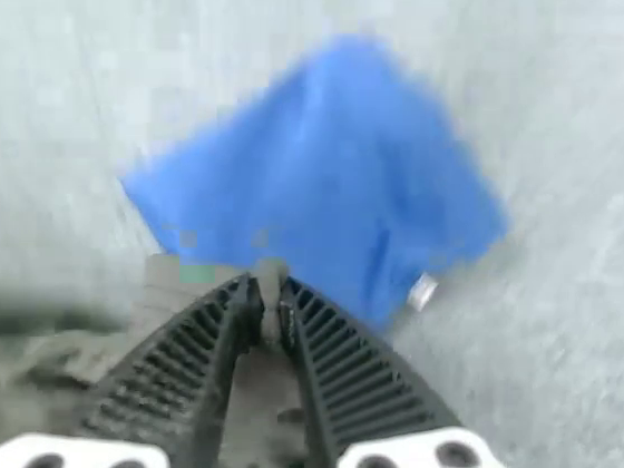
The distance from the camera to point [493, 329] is 298 mm.
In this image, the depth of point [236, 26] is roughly 306 mm.
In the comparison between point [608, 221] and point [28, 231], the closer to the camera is point [28, 231].
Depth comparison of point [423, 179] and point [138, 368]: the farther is point [423, 179].
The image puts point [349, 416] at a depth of 88 mm.
